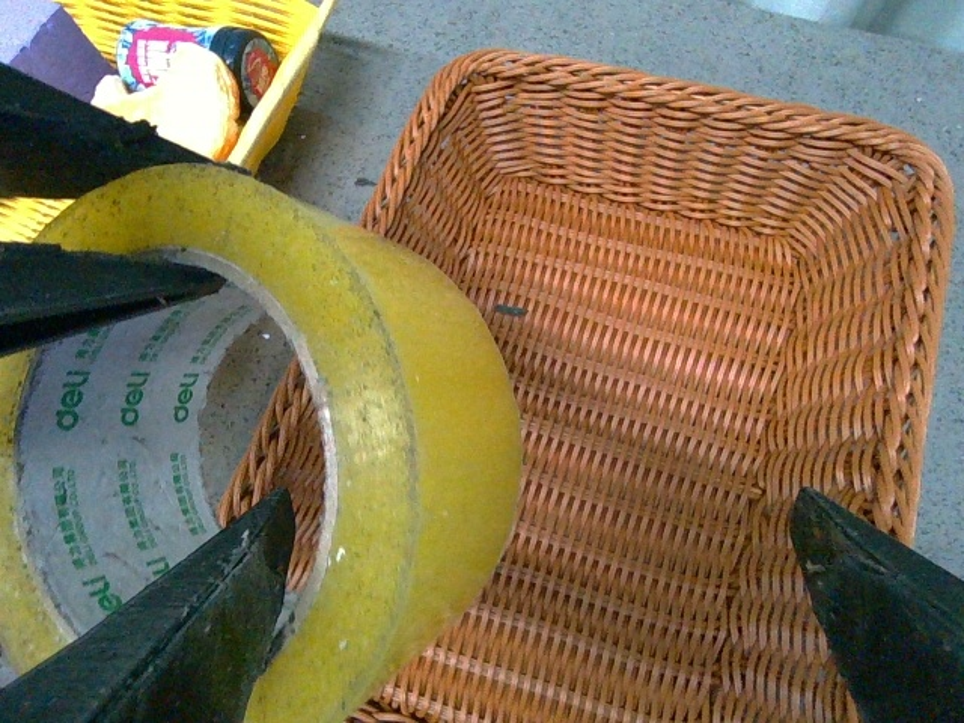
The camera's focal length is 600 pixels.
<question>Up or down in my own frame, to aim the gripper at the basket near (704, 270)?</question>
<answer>down</answer>
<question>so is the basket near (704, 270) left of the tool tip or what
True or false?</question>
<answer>false</answer>
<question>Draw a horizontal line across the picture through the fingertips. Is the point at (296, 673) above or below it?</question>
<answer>below</answer>
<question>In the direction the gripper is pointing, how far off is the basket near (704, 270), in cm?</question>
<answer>approx. 21.6 centimeters</answer>
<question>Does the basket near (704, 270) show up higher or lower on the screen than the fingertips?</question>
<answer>higher</answer>
